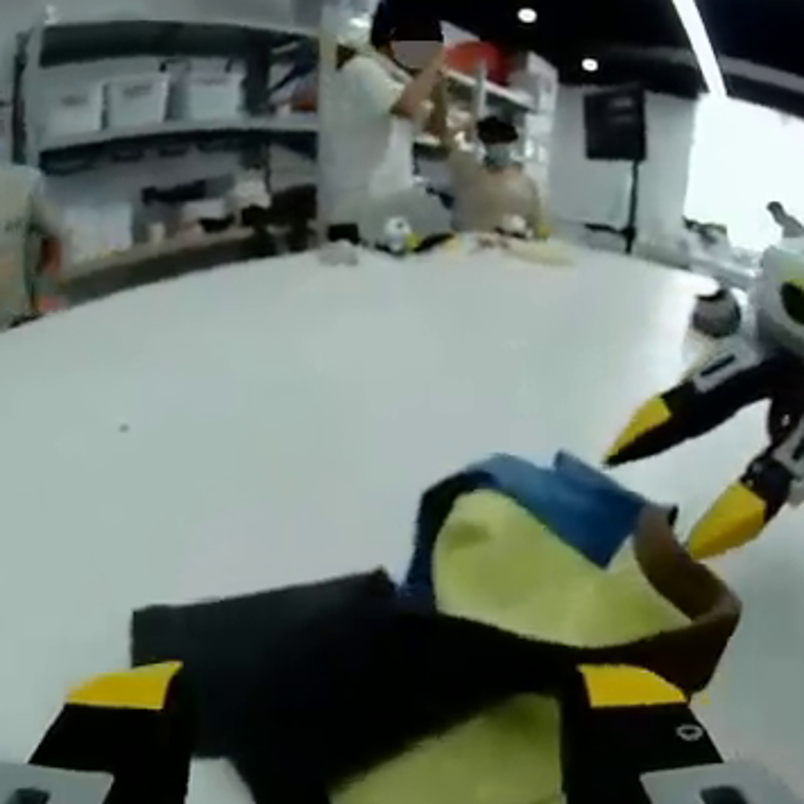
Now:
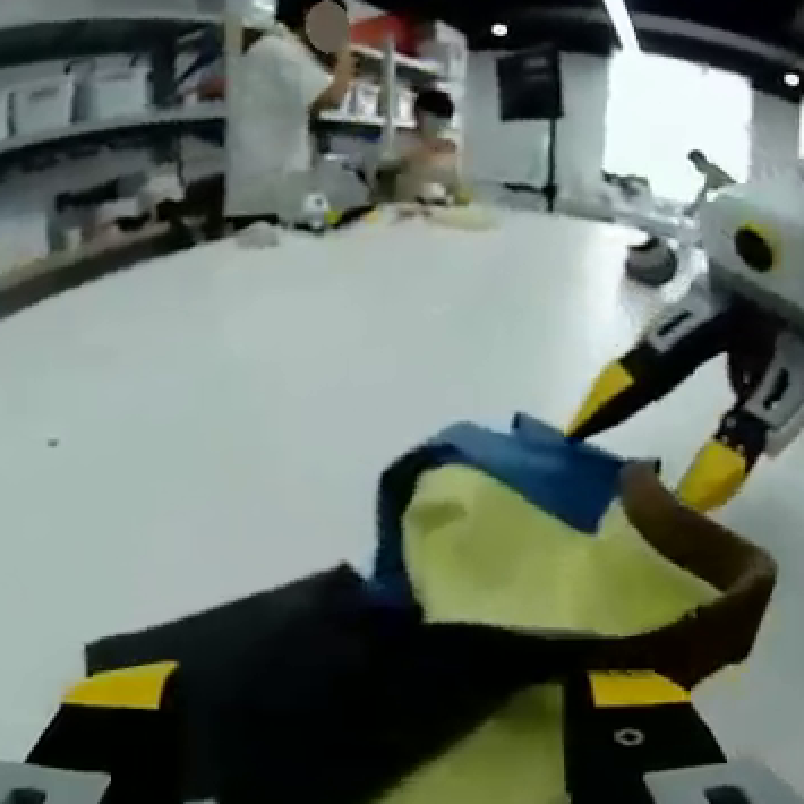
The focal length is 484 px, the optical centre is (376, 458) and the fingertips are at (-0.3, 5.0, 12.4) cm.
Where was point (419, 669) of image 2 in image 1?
[429, 665]
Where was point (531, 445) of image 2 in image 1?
[566, 482]
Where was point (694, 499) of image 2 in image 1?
[705, 539]
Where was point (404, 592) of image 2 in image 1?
[428, 601]
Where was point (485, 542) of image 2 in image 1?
[506, 566]
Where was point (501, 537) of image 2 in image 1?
[521, 563]
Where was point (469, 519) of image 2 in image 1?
[494, 543]
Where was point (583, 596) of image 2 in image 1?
[584, 623]
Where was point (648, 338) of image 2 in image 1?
[692, 377]
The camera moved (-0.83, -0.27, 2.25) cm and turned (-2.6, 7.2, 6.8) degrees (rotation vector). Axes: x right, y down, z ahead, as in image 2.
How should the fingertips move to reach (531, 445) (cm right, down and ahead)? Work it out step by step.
Match in image 1: (566, 482)
Lens distortion: too large to triangulate
Estimated depth: about 25.3 cm
Right of the camera: about 8.4 cm
Down from the camera: about -0.7 cm
From the fingertips = (right, down, depth) - fingertips = (8.4, -0.7, 25.3) - (-0.3, 5.0, 12.4) = (8.7, -5.7, 12.9) cm
Would closing now pinch that exact spot? no
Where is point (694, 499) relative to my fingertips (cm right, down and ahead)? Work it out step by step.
Match in image 1: (705, 539)
Lens distortion: too large to triangulate
Estimated depth: about 18.0 cm
Right of the camera: about 14.1 cm
Down from the camera: about 1.8 cm
From the fingertips = (right, down, depth) - fingertips = (14.1, 1.8, 18.0) - (-0.3, 5.0, 12.4) = (14.4, -3.2, 5.6) cm
Would closing now pinch that exact spot? no
